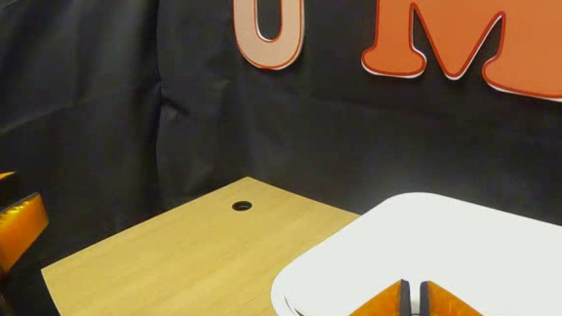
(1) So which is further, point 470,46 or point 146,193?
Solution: Point 146,193.
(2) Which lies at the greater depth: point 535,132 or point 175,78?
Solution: Point 175,78.
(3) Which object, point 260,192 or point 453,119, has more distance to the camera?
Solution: Point 260,192.
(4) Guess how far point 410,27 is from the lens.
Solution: 424 millimeters.
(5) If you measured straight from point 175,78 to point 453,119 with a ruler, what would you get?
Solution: 782 millimeters.
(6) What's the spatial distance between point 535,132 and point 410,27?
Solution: 276 millimeters.
